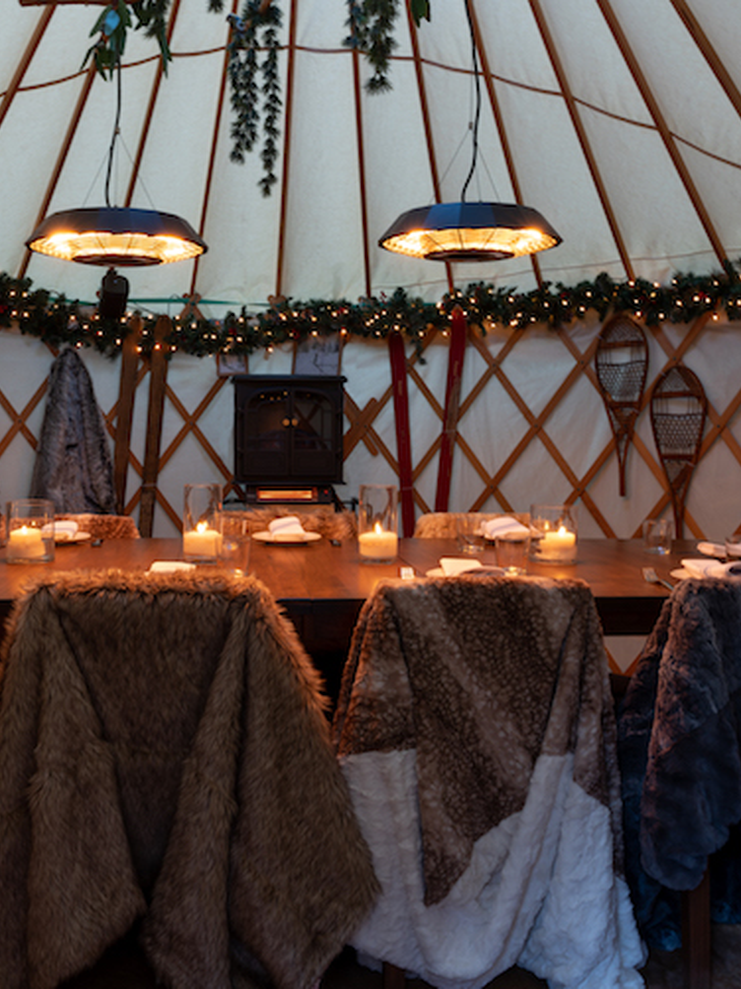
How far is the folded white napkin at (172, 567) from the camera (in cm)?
210.4
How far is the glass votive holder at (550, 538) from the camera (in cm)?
228.3
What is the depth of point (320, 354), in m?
4.707
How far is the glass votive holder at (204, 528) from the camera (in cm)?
219.9
